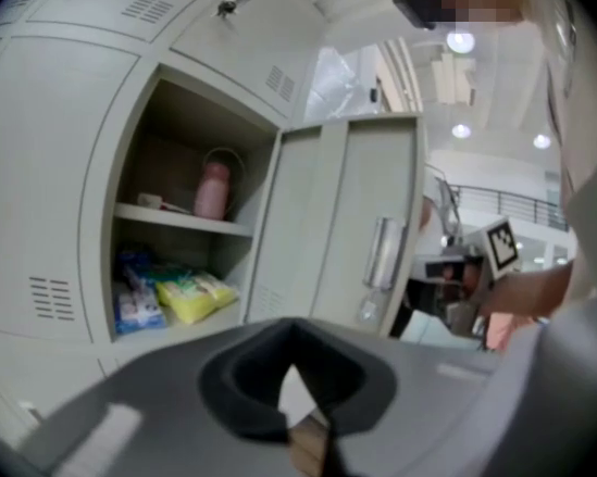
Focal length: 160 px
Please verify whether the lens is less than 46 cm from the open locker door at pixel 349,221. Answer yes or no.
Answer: Yes
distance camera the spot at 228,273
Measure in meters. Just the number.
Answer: 0.456
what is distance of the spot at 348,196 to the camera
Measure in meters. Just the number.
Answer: 0.248
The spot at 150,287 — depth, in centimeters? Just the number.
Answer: 27.3
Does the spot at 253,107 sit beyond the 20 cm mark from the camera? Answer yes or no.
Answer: Yes
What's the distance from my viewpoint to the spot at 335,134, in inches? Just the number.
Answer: 9.8
